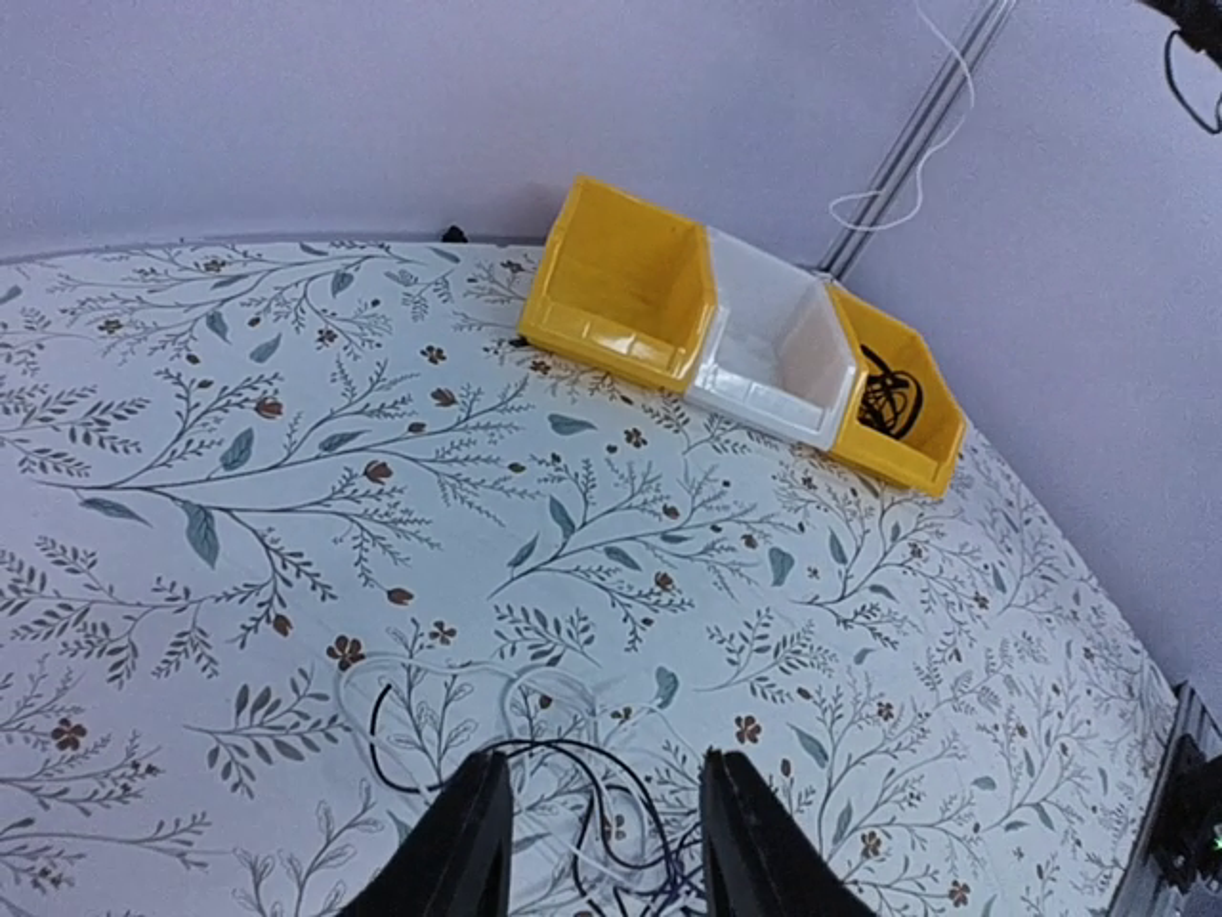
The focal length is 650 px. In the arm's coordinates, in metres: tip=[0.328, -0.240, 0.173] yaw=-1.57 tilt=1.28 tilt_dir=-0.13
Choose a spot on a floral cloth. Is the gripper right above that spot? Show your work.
Floral cloth: pixel (294, 463)
Where the gripper would land: (430, 887)
Offset right in the image ≈ -0.102 m
Offset up in the image ≈ 0.187 m
Image right, in the arm's axes = (cos(yaw), sin(yaw)) = (cos(-1.57), sin(-1.57)) = (0.001, -1.000)
Image up, in the arm's axes = (-sin(yaw), cos(yaw)) = (1.000, 0.001)
Move = offset right × image right + offset up × image up = -0.102 × (0.001, -1.000) + 0.187 × (1.000, 0.001) = (0.187, 0.102) m
New position = tip + move = (0.328, -0.240) + (0.187, 0.102) = (0.515, -0.138) m
Length of the move = √(0.187² + 0.102²) = 0.213 m
Lined up (within 0.02 m)? 0.213 ≥ 0.02, so no
